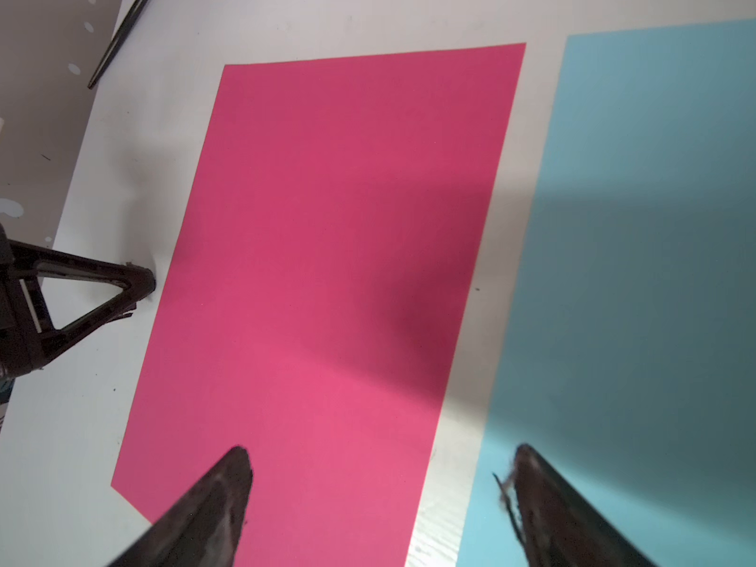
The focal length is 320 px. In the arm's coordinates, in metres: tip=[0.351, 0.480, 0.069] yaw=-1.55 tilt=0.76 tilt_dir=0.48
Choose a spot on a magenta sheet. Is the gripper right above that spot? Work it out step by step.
Magenta sheet: pixel (301, 351)
Where the gripper would land: (437, 425)
Gap right in the image: about -0.075 m
Gap up in the image: about 0.031 m
Image right, in the arm's axes = (cos(yaw), sin(yaw)) = (cos(-1.55), sin(-1.55)) = (0.021, -1.000)
Image up, in the arm's axes = (-sin(yaw), cos(yaw)) = (1.000, 0.021)
Move = gap right * image right + gap up * image up = -0.075 * (0.021, -1.000) + 0.031 * (1.000, 0.021) = (0.029, 0.076) m
Goal = tip + move = (0.351, 0.480) + (0.029, 0.076) = (0.380, 0.556) m
Length of the move = sqrt(0.029^2 + 0.076^2) = 0.081 m
Lined up (within 0.02 m)? 0.081 >= 0.02, so no
